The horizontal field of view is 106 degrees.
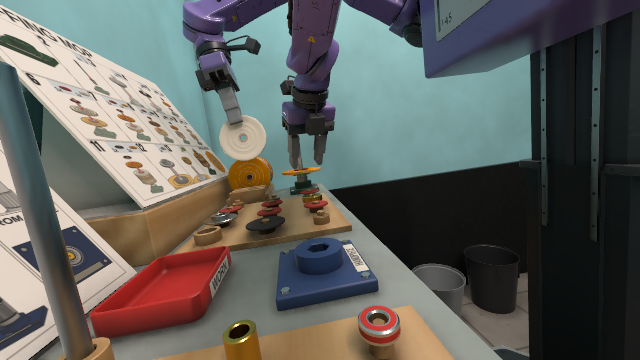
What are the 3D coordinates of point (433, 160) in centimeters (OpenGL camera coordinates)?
(62.8, 10.8, -134.3)

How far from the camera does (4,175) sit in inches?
7.83

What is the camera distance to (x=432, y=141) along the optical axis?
1.330m

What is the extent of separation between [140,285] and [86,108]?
246 mm

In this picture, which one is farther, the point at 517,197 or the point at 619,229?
the point at 517,197

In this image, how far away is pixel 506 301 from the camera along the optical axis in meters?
1.184

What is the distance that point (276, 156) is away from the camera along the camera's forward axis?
123.3cm

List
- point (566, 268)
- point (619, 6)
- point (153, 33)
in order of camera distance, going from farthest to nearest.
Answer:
point (153, 33)
point (566, 268)
point (619, 6)

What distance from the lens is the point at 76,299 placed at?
0.095 meters

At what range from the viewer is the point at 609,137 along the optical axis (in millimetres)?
407

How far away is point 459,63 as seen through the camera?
487 mm

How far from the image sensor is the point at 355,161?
4.225 ft

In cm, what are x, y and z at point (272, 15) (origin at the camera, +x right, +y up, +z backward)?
(-22.6, 78.3, -115.6)

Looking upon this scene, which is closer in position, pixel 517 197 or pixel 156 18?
pixel 156 18

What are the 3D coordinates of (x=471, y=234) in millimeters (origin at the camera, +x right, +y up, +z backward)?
(889, -320, -1426)

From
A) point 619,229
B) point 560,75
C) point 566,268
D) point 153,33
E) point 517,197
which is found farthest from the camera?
point 517,197

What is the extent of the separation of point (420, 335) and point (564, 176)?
57.2 centimetres

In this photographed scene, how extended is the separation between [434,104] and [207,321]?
4.684 ft

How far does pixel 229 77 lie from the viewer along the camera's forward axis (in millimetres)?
494

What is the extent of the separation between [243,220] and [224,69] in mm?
305

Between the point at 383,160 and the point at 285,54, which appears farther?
the point at 383,160

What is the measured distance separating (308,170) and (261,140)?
0.129 metres

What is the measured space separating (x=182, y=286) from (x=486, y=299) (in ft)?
4.852
